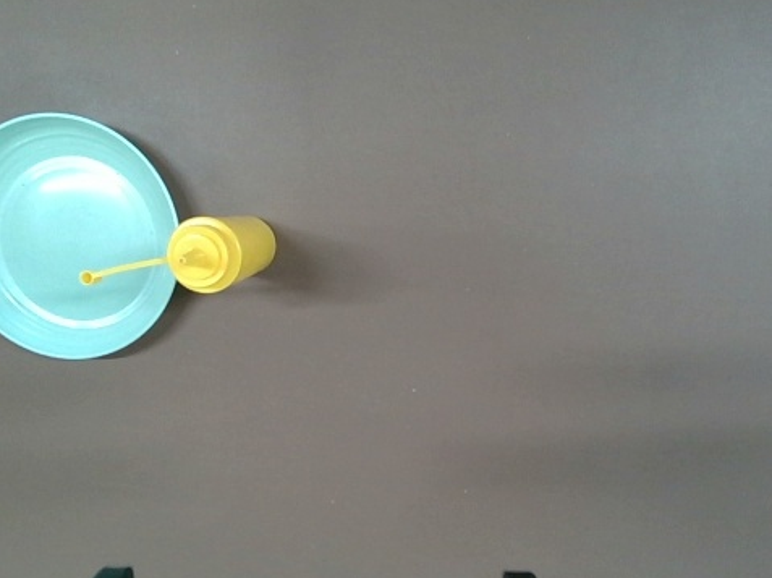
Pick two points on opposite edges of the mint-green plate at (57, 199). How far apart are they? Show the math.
True size ≈ 19.8 cm
Edge pixels: (53, 356), (66, 115)
Size in pixels = √((66 - 53)² + (356 - 115)²) = 241 px
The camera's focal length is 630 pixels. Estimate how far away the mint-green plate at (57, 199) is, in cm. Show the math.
Depth = focal length · true size / size in pixels = 630 · 19.8 / 241 = 51.8 cm
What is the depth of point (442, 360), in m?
0.54
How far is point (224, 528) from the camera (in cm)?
58.9
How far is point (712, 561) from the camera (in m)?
0.57
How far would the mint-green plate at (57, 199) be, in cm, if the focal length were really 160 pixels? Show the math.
Depth = focal length · true size / size in pixels = 160 · 19.8 / 241 = 13.1 cm
